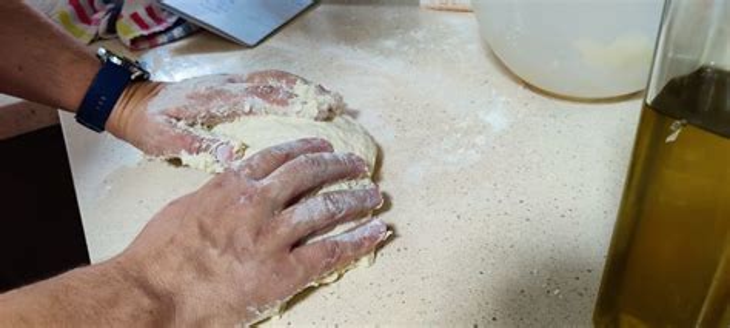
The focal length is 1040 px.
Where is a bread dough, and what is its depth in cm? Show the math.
Location: (290, 131)
Edge pixels: (188, 127), (368, 214)
Size in the image = √((368 - 188)² + (214 - 127)²) = 200 px
Physical size ≈ 15.9 cm
Distance = focal length · physical size / size in the image = 1040 · 15.9 / 200 = 82.7 cm
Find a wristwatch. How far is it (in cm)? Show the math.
Location: (108, 88)
Edge pixels: (83, 125), (127, 59)
Size in the image = √((127 - 83)² + (125 - 59)²) = 79 px
Physical size ≈ 6.7 cm
Distance = focal length · physical size / size in the image = 1040 · 6.7 / 79 = 88.2 cm
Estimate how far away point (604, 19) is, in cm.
80.6
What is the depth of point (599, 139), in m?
0.846
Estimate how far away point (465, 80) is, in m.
0.923
